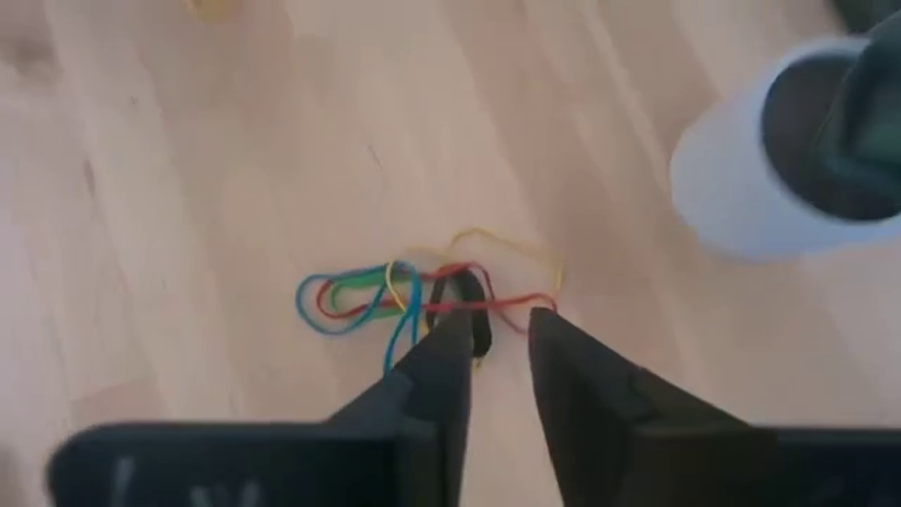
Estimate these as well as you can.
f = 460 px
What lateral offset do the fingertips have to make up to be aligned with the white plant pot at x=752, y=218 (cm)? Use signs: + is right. 14.4
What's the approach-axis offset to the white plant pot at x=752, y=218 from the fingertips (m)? 0.125
